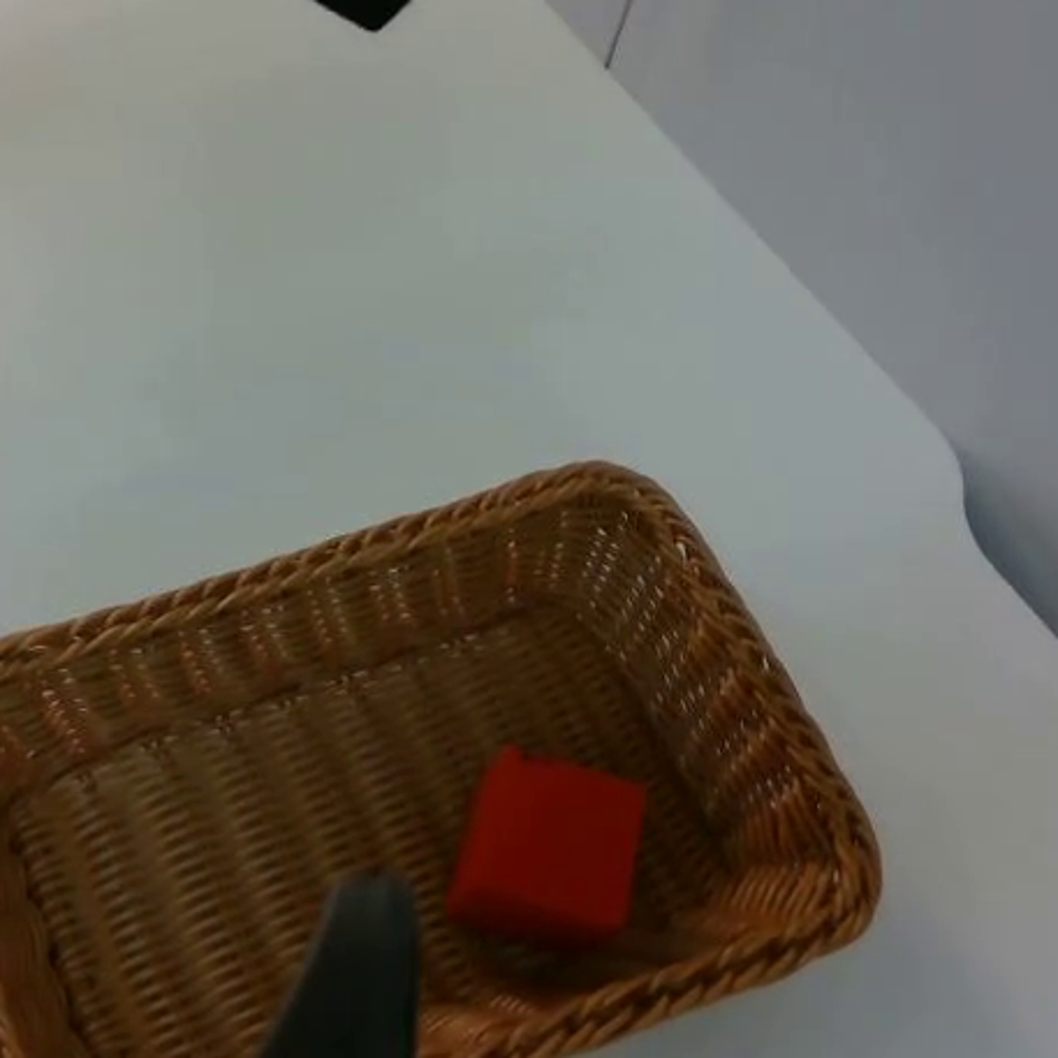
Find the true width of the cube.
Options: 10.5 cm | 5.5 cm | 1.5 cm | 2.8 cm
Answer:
5.5 cm
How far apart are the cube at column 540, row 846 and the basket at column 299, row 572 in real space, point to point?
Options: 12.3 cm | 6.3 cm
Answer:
12.3 cm
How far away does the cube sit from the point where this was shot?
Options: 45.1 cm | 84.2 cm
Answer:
45.1 cm
